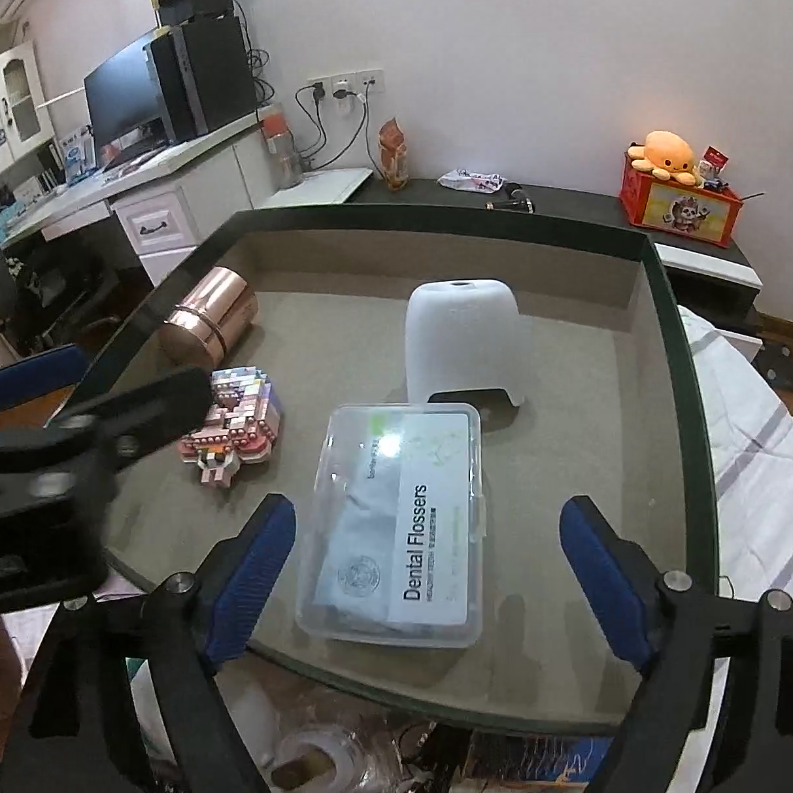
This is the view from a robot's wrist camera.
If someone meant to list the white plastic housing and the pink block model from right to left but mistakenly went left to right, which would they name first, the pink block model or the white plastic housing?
the pink block model

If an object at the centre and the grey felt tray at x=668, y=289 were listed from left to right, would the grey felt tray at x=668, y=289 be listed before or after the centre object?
after

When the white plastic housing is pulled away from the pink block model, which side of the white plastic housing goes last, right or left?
left

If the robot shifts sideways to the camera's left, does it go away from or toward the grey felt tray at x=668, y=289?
away from

